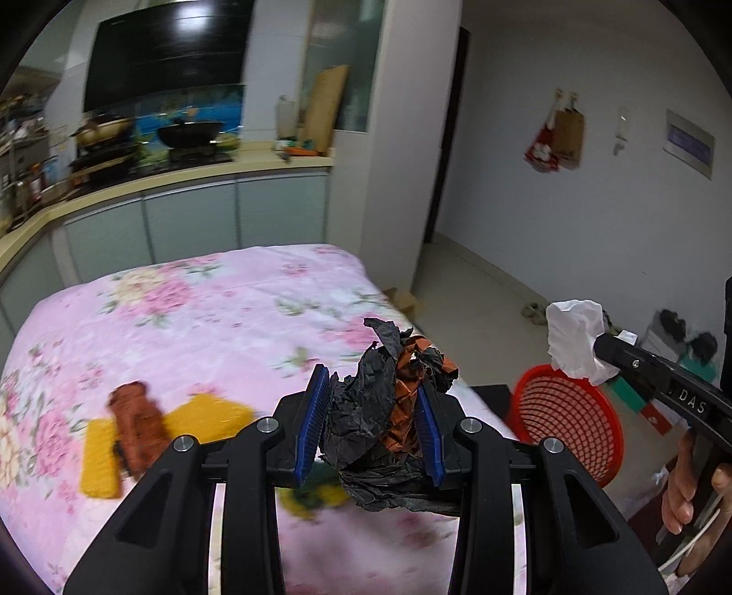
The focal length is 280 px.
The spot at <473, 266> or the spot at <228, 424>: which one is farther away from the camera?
The spot at <473, 266> lies farther out.
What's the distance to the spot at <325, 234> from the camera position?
Roughly 1.22 meters.
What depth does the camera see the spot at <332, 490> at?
0.17 meters, roughly.
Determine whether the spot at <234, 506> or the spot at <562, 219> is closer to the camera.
The spot at <234, 506> is the nearer one.
